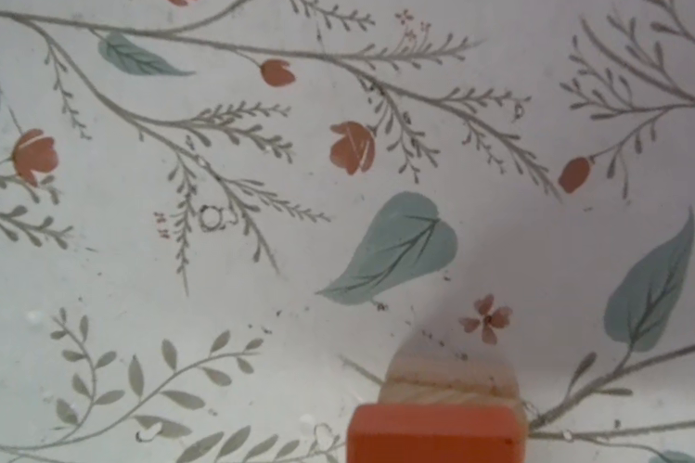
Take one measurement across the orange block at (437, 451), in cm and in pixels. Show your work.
Real size ≈ 3.0 cm
Edges: (346, 449), (523, 454)
Size in pixels = sqrt((523 - 346)^2 + (454 - 449)^2) = 177 px
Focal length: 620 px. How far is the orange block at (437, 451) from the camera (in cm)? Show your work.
Depth = focal length * real size / size in pixels = 620 * 3.0 / 177 = 10.5 cm
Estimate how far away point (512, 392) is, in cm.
14.5
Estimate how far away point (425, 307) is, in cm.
14.8
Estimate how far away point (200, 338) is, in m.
0.150
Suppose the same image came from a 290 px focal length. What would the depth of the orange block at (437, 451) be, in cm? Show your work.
Depth = focal length * real size / size in pixels = 290 * 3.0 / 177 = 4.9 cm
